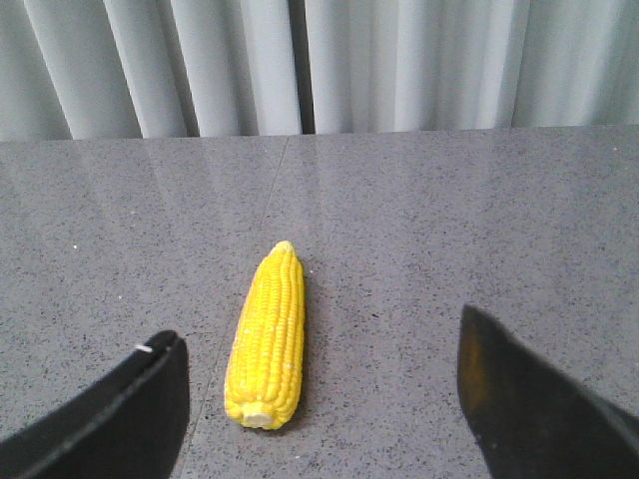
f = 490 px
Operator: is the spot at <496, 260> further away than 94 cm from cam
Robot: No
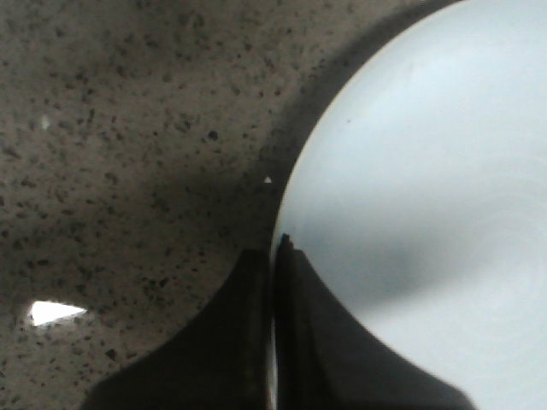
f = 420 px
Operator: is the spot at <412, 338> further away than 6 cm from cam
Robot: Yes
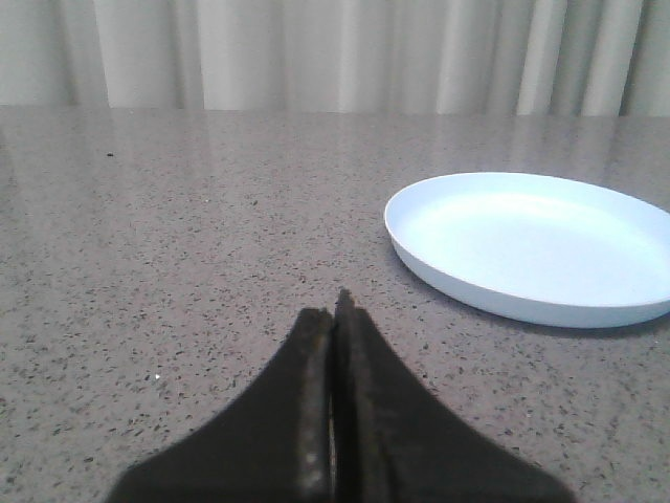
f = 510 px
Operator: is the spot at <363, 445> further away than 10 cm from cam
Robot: No
